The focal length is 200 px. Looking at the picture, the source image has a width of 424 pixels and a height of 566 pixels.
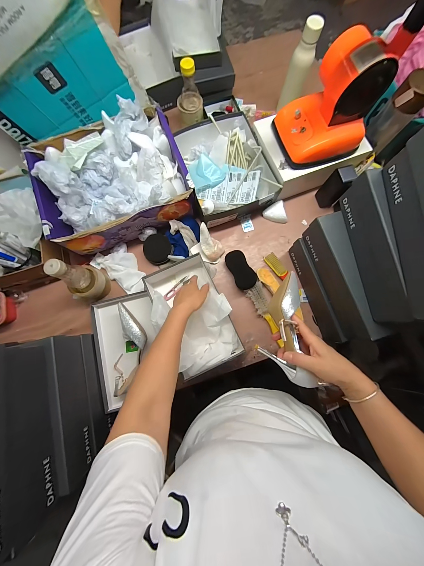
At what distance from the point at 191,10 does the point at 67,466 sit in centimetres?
136.2

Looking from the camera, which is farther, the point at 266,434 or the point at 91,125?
the point at 91,125

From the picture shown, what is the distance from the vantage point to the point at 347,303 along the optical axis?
47.1 cm

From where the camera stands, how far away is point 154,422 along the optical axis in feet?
1.027

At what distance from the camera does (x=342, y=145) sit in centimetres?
56.1

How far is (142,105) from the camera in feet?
1.890

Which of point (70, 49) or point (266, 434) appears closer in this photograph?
point (266, 434)

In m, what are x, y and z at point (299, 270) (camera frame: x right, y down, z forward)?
(0.270, -0.039, 0.628)

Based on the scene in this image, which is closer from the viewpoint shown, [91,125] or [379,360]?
[91,125]

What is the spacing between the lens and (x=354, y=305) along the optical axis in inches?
17.67

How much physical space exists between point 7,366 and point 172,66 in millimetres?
938

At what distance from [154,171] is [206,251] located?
26.7 centimetres

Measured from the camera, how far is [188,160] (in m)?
0.724

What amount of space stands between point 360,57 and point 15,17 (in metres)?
0.666

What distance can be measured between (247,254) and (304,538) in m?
0.583

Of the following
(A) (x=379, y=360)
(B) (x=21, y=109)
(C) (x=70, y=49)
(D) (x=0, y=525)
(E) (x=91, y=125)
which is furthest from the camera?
(A) (x=379, y=360)

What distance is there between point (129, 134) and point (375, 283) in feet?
2.344

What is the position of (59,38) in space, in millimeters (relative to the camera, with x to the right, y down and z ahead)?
(-318, -511, 425)

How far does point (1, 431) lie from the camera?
1.019ft

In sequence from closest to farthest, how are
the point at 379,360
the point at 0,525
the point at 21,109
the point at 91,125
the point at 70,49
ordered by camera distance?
the point at 0,525, the point at 70,49, the point at 21,109, the point at 91,125, the point at 379,360

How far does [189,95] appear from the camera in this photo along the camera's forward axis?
2.138ft

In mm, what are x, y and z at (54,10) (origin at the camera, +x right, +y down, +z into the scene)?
(-302, -525, 391)

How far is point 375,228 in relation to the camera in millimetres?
397
